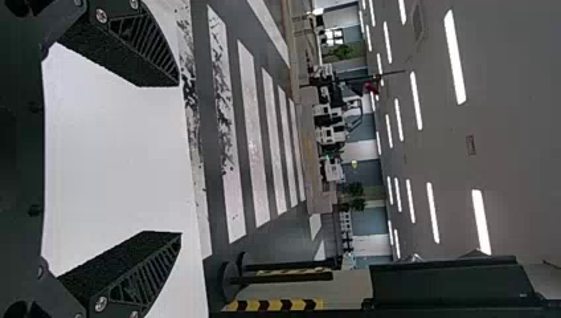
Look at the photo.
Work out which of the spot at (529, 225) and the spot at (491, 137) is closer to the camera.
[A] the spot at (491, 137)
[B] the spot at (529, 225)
B
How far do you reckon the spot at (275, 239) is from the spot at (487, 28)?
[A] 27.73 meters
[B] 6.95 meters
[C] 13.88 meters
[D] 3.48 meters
D
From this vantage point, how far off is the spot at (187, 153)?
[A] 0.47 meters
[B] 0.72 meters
B
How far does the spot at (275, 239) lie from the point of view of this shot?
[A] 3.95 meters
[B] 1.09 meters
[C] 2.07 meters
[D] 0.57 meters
A
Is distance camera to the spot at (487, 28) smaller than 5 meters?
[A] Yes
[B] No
A
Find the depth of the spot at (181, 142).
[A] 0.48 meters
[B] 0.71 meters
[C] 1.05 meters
B
